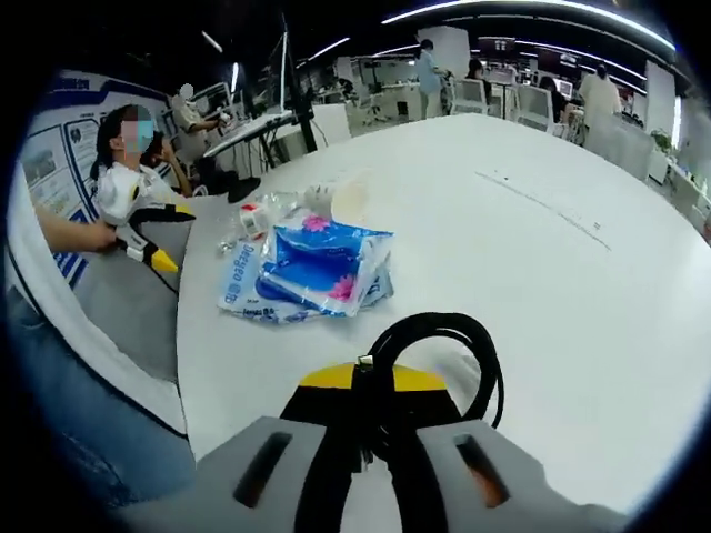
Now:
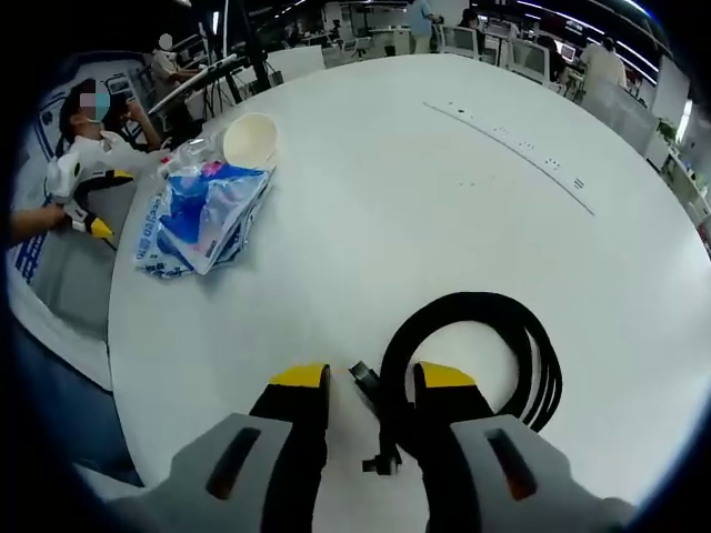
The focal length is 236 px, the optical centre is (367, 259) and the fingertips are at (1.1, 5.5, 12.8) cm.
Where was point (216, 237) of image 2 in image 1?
[364, 285]
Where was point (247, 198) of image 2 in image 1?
[382, 254]
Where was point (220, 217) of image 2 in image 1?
[366, 268]
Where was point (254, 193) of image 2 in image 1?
[386, 251]
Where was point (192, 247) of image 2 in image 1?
[327, 293]
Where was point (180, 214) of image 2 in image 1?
[290, 264]
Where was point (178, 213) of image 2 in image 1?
[284, 262]
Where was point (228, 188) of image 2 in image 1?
[373, 244]
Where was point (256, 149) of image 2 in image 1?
[352, 210]
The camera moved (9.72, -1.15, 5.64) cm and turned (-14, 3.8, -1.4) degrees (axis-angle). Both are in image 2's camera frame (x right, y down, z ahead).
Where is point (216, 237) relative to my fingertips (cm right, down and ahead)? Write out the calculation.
In image 1: (364, 285)
Lens distortion: too large to triangulate
Depth ~ 15.1 cm
Right of the camera ~ -11.4 cm
Down from the camera ~ -1.7 cm
From the fingertips = (right, down, depth) - fingertips = (-11.4, -1.7, 15.1) - (1.1, 5.5, 12.8) = (-12.5, -7.2, 2.3) cm
Between the fingers? no
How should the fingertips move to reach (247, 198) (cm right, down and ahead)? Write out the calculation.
In image 1: (382, 254)
Lens distortion: too large to triangulate
Depth ~ 16.7 cm
Right of the camera ~ -9.7 cm
Down from the camera ~ -5.0 cm
From the fingertips = (right, down, depth) - fingertips = (-9.7, -5.0, 16.7) - (1.1, 5.5, 12.8) = (-10.8, -10.5, 3.9) cm
Between the fingers? no
